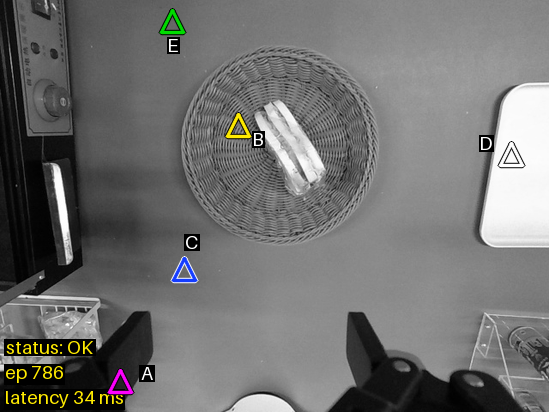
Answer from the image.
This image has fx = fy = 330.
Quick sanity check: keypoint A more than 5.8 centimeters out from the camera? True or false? True
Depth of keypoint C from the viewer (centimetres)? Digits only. 61.6
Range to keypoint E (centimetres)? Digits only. 50.2
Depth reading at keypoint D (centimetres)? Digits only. 52.9
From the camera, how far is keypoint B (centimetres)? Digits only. 52.6
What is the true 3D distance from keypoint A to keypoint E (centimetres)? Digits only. 52.7
